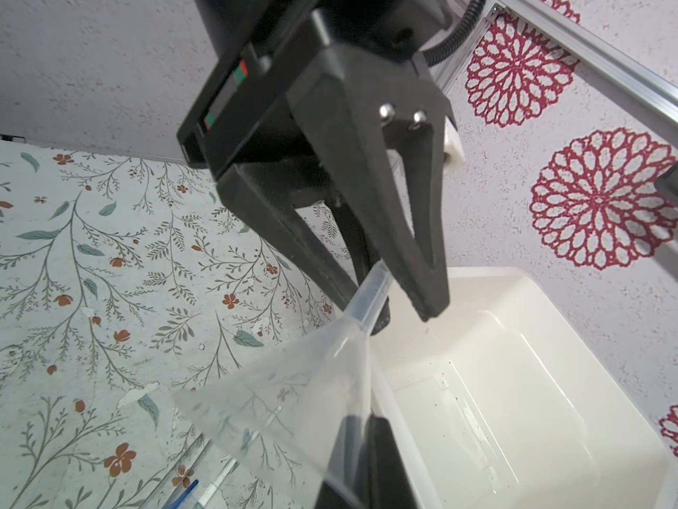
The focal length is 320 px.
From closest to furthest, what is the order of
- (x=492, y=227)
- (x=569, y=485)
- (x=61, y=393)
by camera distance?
(x=61, y=393), (x=569, y=485), (x=492, y=227)

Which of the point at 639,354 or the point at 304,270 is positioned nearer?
the point at 304,270

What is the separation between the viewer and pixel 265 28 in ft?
0.315

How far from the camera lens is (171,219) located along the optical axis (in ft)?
1.376

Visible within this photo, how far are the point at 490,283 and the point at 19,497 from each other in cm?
42.2

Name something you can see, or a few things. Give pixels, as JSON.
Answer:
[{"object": "clear funnel", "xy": [288, 387]}]

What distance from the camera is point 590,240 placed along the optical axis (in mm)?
500

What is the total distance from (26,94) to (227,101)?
48.7 centimetres

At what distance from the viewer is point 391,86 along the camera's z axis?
0.330ft

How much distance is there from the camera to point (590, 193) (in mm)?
497

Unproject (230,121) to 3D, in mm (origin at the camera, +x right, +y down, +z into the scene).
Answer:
(-35, -41, 109)

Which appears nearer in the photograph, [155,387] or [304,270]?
[304,270]

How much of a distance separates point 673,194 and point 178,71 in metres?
0.661

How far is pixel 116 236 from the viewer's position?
1.214 ft

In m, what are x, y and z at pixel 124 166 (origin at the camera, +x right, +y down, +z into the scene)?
(-0.275, -0.107, 0.439)

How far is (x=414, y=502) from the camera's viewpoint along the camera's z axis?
63 mm

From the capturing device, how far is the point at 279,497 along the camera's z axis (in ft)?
0.923

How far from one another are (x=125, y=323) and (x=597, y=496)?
472 mm
